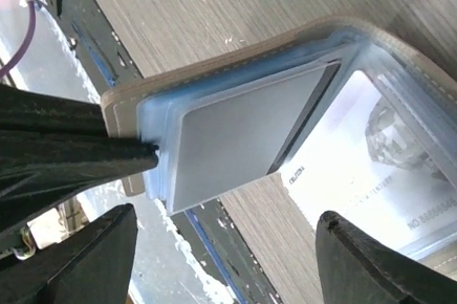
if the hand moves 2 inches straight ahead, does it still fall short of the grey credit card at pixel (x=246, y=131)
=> No.
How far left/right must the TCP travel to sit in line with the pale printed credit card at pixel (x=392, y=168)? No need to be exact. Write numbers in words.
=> Right: two inches.
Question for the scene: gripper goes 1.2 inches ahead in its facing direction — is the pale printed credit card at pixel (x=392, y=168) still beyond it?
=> No.
